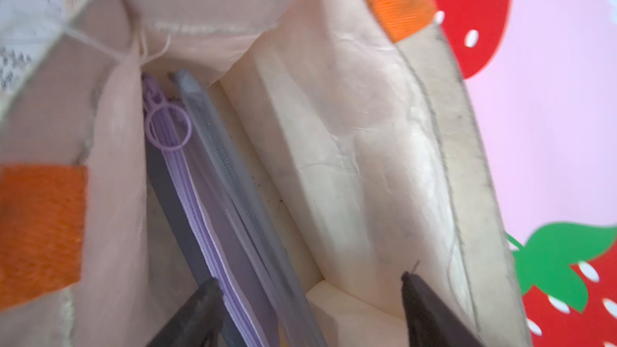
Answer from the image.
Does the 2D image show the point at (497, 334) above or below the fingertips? below
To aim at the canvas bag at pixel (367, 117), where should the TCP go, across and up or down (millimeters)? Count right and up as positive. (49, 0)
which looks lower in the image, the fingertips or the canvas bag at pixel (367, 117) the fingertips
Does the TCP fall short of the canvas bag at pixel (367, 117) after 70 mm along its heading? yes
